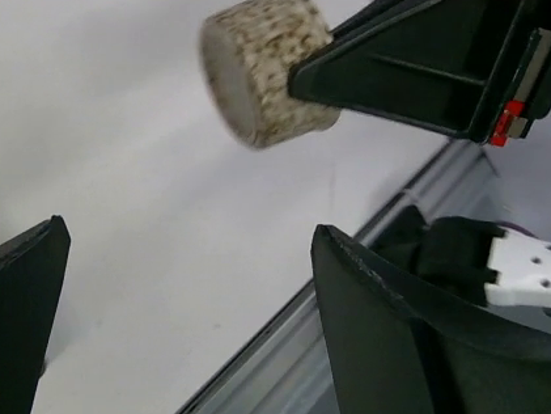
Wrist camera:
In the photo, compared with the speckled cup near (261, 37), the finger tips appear lower.
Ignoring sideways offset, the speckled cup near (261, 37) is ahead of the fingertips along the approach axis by 9.8 centimeters.
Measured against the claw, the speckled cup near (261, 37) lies right.
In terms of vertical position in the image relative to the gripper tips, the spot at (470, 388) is further down.
